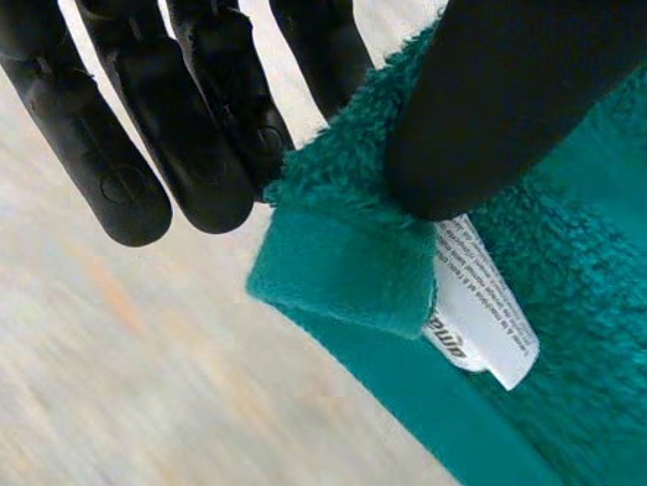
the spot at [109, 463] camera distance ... 46.2 cm.
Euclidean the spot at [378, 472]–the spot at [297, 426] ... 7.7 cm.
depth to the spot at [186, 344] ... 48.6 cm.
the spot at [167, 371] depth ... 48.1 cm.
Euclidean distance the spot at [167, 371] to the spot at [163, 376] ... 0.6 cm.
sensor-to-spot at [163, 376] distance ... 48.0 cm.
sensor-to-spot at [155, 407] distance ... 47.5 cm.
